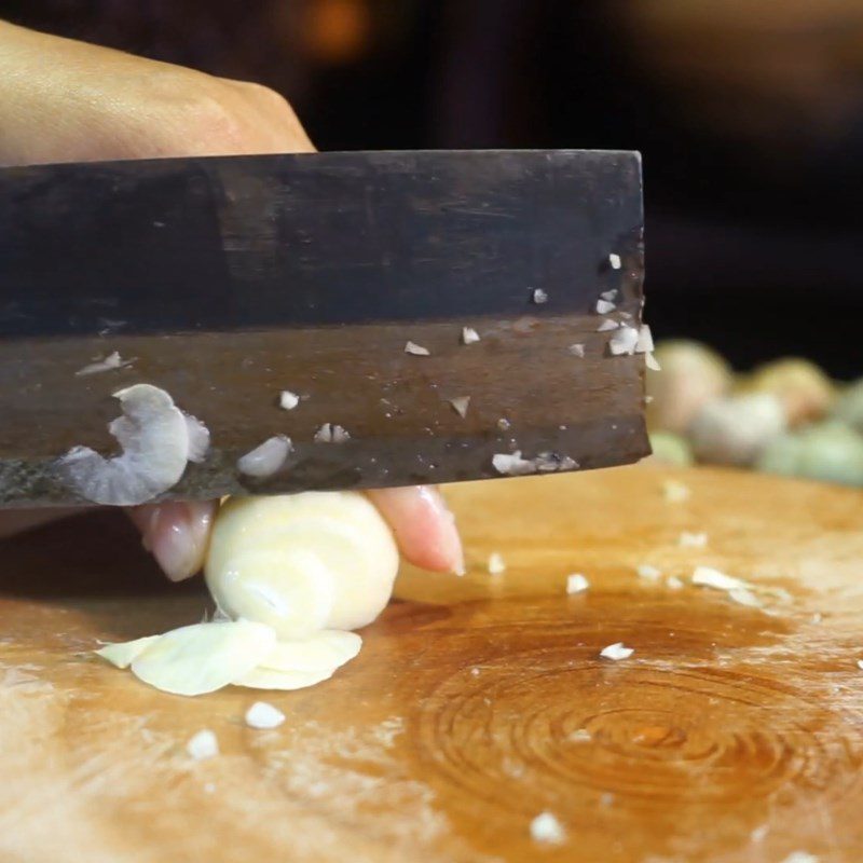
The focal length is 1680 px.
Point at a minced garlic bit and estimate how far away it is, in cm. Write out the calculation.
Pixel: (104, 365)
Edges: (74, 373), (133, 358)
Size in pixels = sqrt((133 - 74)^2 + (373 - 358)^2) = 61 px
Actual size: about 1.2 cm
Distance from the camera = focal length * actual size / size in pixels = 1680 * 1.2 / 61 = 33.0 cm
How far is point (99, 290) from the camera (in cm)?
33.3
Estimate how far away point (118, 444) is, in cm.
33.7
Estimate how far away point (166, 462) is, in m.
0.338
